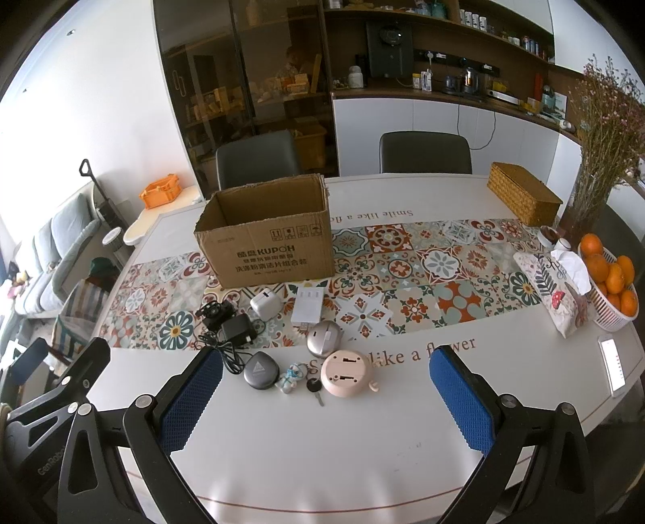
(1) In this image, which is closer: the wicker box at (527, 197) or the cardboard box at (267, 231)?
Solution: cardboard box
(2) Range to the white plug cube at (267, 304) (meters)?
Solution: 0.41
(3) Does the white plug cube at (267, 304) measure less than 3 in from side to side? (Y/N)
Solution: Y.
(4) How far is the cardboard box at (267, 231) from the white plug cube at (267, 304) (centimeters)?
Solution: 12
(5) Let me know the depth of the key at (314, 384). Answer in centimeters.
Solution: 34
